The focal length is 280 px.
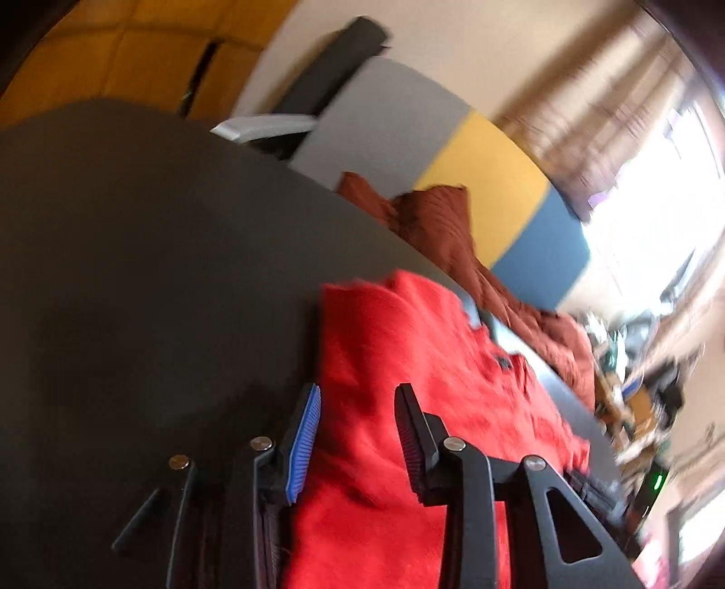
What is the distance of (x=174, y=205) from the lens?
7.39 inches

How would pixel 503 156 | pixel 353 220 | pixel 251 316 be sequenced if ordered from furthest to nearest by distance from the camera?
pixel 503 156 > pixel 353 220 > pixel 251 316

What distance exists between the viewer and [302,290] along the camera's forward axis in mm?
215

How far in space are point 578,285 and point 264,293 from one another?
1566 millimetres

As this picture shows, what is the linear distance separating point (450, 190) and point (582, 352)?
2.192ft

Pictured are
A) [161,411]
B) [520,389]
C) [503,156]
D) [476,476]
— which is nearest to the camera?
[476,476]

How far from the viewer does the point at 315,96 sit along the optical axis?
0.72m

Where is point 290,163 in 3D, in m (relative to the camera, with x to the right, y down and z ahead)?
(-0.217, -0.492, 0.787)

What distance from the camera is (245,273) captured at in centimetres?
19.1

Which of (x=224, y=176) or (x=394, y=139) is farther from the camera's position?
(x=394, y=139)

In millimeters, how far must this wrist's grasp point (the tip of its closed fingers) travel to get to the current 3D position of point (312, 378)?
48

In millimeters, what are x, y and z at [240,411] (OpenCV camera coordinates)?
(-61, 50, 130)

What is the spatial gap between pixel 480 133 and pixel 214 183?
2.766 ft

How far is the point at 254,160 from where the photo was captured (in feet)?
1.02

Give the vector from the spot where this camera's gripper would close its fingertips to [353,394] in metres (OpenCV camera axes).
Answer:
(-0.002, 0.006, 0.008)

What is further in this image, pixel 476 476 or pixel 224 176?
pixel 224 176

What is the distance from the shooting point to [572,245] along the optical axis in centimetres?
81.5

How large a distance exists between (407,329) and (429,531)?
4.67 inches

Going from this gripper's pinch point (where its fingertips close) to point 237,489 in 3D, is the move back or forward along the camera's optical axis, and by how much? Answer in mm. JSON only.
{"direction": "back", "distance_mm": 72}

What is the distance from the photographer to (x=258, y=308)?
0.586 ft

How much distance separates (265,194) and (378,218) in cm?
40.6

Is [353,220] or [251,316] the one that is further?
[353,220]

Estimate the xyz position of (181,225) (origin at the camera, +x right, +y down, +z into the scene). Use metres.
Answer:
(-0.140, -0.071, 0.180)

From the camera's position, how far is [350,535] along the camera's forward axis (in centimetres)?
10.1

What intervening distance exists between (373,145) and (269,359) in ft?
2.62

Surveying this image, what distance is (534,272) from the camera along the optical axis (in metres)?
0.86

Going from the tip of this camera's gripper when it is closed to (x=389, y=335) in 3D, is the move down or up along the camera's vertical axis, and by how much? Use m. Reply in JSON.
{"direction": "up", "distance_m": 0.023}
